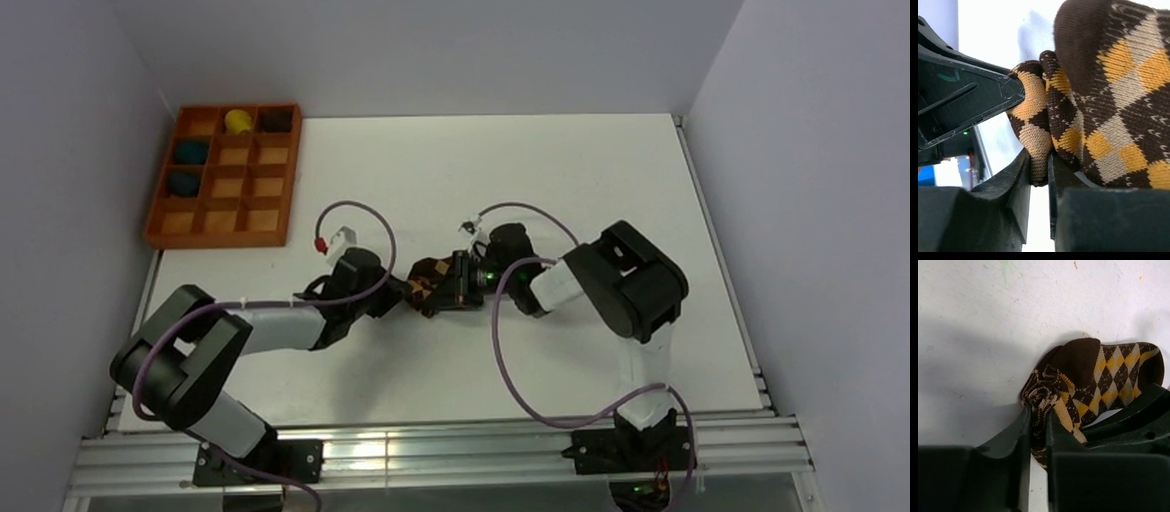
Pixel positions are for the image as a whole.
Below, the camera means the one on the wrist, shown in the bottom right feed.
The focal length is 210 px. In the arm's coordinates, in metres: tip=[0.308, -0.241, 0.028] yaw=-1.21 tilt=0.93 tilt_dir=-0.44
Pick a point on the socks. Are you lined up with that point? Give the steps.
Socks: at (1091, 381)
Going straight down, the gripper lands at: (1024, 404)
Offset right in the picture ≈ 0.068 m
Offset up in the picture ≈ 0.010 m
Picture right, in the arm's axes = (cos(yaw), sin(yaw)) = (cos(-1.21), sin(-1.21)) = (0.353, -0.936)
Picture up, in the arm's axes = (-sin(yaw), cos(yaw)) = (0.936, 0.353)
Move = offset right × picture right + offset up × picture up = 0.068 × (0.353, -0.936) + 0.010 × (0.936, 0.353) = (0.033, -0.060) m
Target = tip + move = (0.308, -0.241) + (0.033, -0.060) = (0.341, -0.301) m
Distance to move = √(0.033² + (-0.060)²) = 0.068 m
Lined up (within 0.02 m)? 0.068 ≥ 0.02, so no
